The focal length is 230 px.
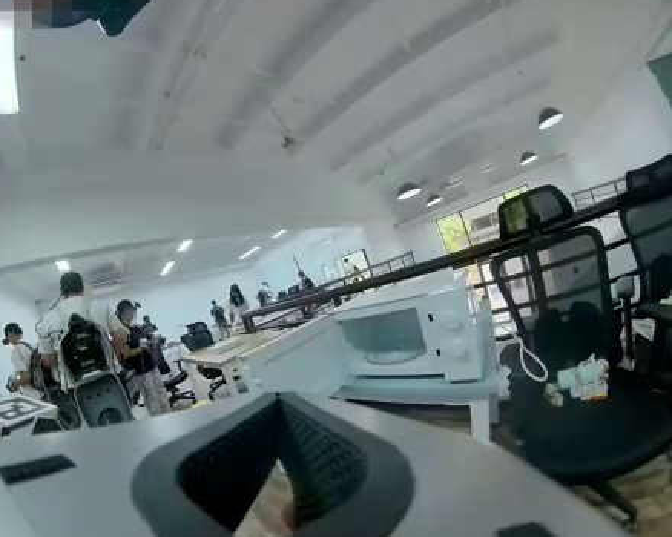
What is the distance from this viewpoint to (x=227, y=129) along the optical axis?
2921 mm

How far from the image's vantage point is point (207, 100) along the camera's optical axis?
2.206m

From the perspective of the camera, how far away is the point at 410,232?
6.360 meters

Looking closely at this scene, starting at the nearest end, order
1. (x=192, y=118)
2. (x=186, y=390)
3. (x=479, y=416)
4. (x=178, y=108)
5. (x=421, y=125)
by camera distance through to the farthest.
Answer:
1. (x=479, y=416)
2. (x=178, y=108)
3. (x=192, y=118)
4. (x=186, y=390)
5. (x=421, y=125)

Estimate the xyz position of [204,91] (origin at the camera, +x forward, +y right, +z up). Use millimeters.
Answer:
(2057, -1408, 2125)

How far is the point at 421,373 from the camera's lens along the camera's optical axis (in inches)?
25.67

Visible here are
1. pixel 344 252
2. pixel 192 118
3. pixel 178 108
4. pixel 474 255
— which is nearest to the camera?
pixel 474 255

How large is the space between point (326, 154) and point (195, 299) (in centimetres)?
429.9

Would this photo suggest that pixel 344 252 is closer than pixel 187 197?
No

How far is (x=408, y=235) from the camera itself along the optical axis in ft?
20.655

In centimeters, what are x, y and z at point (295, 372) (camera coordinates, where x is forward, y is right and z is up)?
(60.9, -10.6, -29.1)

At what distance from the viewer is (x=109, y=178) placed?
72.49 inches

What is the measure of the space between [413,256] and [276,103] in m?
4.679

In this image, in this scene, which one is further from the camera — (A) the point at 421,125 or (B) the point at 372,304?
(A) the point at 421,125

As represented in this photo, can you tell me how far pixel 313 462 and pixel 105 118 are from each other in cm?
331.1

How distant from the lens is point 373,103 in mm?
3661

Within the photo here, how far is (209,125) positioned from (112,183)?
151.3 cm

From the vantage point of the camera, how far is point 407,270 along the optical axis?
156.1 cm

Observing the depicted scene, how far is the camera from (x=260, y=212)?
350.1 cm

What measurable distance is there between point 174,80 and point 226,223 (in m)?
1.900

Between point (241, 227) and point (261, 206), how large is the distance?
0.594 meters

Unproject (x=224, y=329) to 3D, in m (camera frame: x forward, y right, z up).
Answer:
(3.989, -2.091, -1.172)

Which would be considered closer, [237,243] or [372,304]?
[372,304]
